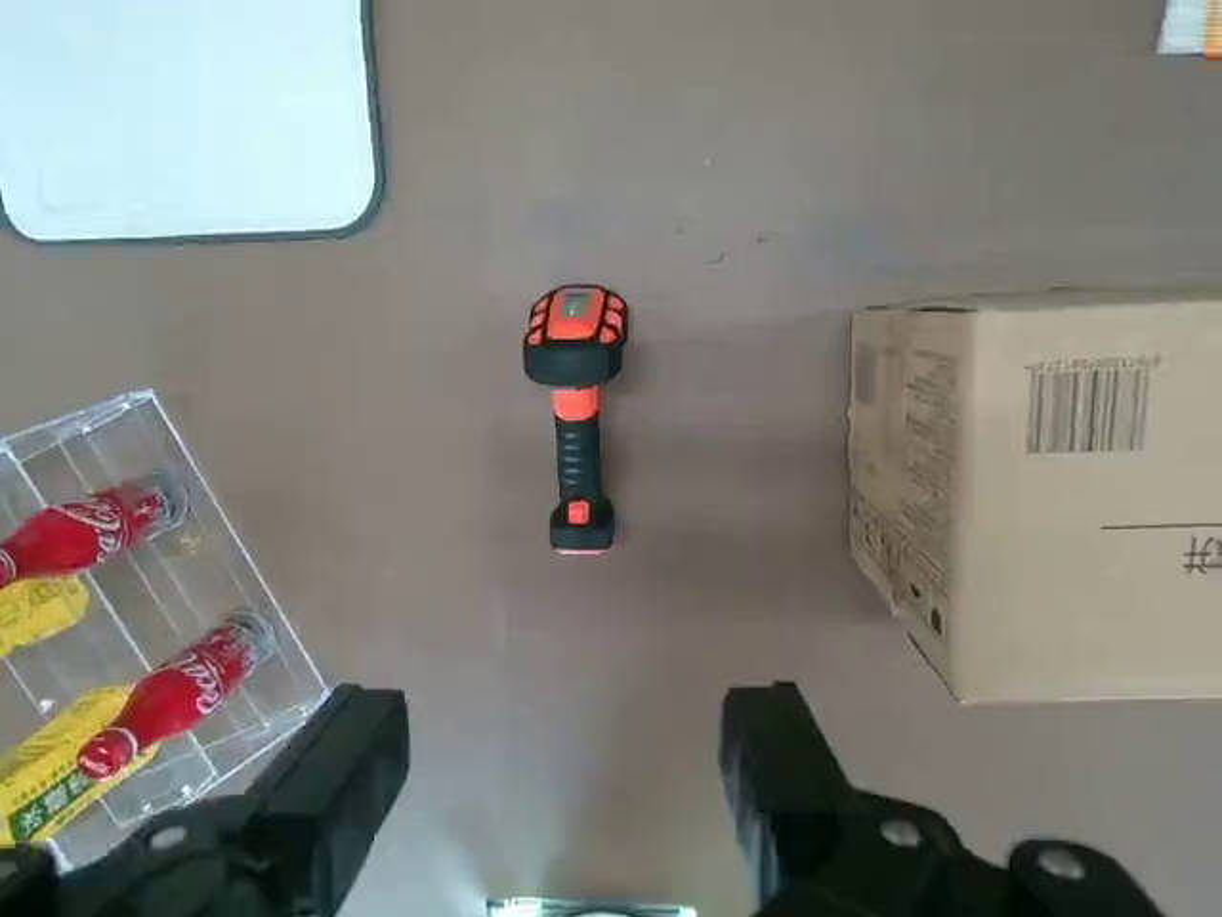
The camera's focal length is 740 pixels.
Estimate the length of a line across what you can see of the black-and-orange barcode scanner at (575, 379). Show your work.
Physical span ≈ 20.1 cm
Edge pixels: (575, 285), (575, 553)
Span in the image = 553 − 285 = 268 px
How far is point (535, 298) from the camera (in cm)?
58.0
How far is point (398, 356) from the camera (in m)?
0.599
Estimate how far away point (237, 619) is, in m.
0.644
